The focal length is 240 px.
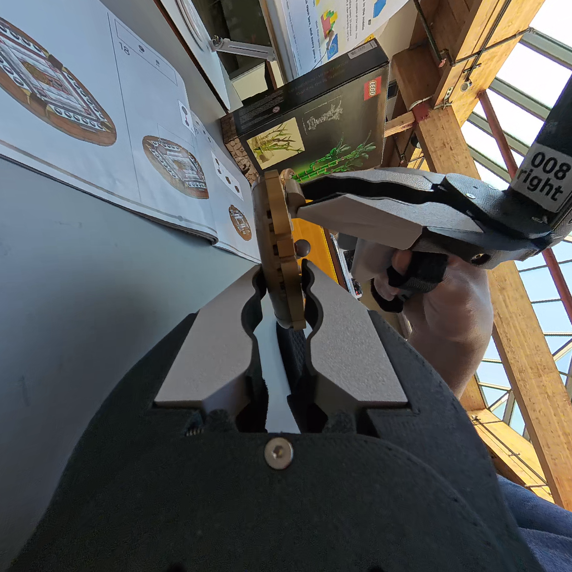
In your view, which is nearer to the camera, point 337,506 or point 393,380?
point 337,506

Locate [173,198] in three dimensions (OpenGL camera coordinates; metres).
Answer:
(-0.092, 0.071, -0.195)

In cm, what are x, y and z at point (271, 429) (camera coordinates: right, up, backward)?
(-1.6, -16.0, -26.8)

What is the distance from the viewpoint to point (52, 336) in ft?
0.329

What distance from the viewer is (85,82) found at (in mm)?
152

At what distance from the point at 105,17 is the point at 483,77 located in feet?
18.817

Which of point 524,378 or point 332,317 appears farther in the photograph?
point 524,378

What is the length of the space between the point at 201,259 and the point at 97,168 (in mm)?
101

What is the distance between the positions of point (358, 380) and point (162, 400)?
0.178ft

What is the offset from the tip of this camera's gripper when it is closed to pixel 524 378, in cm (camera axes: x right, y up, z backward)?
(354.1, -138.3, -341.0)

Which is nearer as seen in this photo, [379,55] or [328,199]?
[328,199]

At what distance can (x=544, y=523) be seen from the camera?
9.85 inches

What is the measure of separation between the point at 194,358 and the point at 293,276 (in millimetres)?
60

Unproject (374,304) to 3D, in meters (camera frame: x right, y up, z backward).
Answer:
(1.623, -0.346, -4.394)

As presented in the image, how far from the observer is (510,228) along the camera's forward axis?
0.135 metres

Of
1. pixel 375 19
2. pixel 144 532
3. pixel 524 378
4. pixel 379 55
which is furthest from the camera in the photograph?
pixel 524 378

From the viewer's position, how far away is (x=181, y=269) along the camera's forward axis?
0.641 feet

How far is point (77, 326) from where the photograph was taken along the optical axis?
11.0 centimetres

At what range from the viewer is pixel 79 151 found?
135mm

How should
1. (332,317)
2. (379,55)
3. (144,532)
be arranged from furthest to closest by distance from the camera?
(379,55) > (332,317) > (144,532)

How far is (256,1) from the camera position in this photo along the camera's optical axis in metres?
3.276

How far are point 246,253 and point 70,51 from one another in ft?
0.766

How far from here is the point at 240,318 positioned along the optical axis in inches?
3.57

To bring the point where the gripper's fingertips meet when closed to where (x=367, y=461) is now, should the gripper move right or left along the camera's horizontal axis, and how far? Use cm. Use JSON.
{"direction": "right", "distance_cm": 1.7}

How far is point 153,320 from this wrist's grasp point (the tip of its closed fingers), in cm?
9.2

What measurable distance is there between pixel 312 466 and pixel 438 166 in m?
5.344

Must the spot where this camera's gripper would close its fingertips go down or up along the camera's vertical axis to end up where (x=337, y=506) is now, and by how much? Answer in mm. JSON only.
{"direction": "down", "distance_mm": 54}
